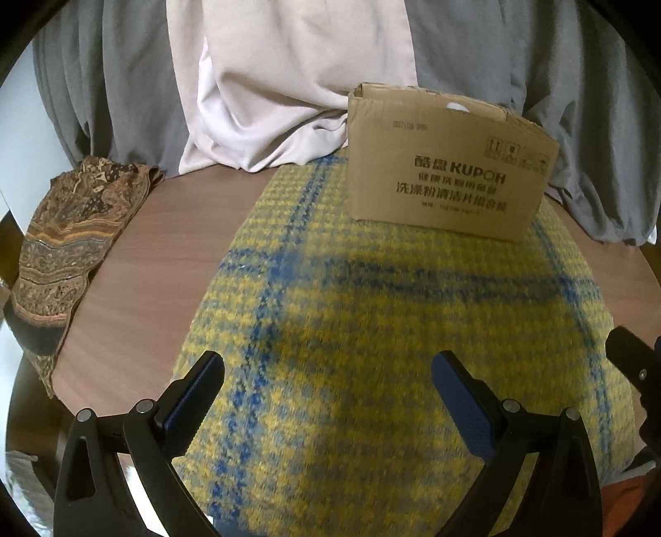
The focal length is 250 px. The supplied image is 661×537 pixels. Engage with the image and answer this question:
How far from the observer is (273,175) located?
406 millimetres

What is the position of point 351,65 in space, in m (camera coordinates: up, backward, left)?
(0.373, -0.323, -0.041)

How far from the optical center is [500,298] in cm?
22.0

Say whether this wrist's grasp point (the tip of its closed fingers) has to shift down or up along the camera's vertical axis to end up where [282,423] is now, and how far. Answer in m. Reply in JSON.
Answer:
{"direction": "down", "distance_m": 0.070}

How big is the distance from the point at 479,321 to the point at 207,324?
258 millimetres

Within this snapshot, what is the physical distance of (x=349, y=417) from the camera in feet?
0.54

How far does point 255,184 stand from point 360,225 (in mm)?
212

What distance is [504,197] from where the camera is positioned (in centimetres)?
22.4

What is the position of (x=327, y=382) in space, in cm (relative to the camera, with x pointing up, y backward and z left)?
(-7.8, -18.4, 0.0)

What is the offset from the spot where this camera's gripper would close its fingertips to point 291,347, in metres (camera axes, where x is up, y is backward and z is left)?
(-0.021, -0.075, 0.030)

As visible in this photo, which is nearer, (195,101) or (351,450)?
(351,450)

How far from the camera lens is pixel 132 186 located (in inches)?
17.80

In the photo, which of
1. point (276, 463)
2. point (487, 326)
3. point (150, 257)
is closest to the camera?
point (276, 463)

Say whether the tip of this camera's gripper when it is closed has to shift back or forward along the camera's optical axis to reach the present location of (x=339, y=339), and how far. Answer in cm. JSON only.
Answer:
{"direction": "forward", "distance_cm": 7.7}

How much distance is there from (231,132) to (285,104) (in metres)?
0.11

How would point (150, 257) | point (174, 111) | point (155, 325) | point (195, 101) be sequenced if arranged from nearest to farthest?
1. point (155, 325)
2. point (150, 257)
3. point (195, 101)
4. point (174, 111)

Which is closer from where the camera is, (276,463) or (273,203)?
(276,463)

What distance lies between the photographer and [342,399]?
0.572ft

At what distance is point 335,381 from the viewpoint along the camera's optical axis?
0.18m

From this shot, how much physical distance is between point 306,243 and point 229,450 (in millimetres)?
224

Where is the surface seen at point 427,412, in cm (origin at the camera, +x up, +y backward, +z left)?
(-9.9, -16.1, -7.4)

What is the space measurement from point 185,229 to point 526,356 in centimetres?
45.8

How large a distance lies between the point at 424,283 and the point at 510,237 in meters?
0.15

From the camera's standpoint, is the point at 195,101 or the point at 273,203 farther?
the point at 195,101

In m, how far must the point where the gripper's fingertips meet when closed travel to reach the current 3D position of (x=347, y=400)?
0.07

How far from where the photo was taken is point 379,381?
0.594 feet

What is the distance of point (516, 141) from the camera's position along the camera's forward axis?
0.561 feet
